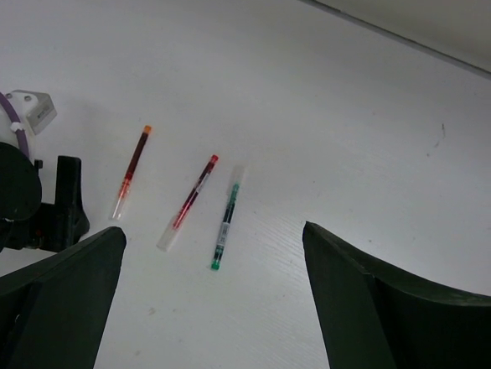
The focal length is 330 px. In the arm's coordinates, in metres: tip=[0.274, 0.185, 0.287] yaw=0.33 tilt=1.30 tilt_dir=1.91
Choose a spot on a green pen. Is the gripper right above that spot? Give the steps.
Green pen: at (238, 172)
Spot straight below the gripper: (226, 299)
Gap right in the picture ≈ 0.017 m
Gap up in the picture ≈ 0.163 m
Picture right, in the arm's axes = (cos(yaw), sin(yaw)) = (cos(0.33), sin(0.33)) = (0.946, 0.324)
Picture up, in the arm's axes = (-sin(yaw), cos(yaw)) = (-0.324, 0.946)
Move = gap right × picture right + gap up × picture up = 0.017 × (0.946, 0.324) + 0.163 × (-0.324, 0.946) = (-0.037, 0.160) m
Goal = tip + move = (0.274, 0.185) + (-0.037, 0.160) = (0.237, 0.345) m
Distance to move = √((-0.037)² + 0.160²) = 0.164 m
Lined up (within 0.02 m)? 0.164 ≥ 0.02, so no
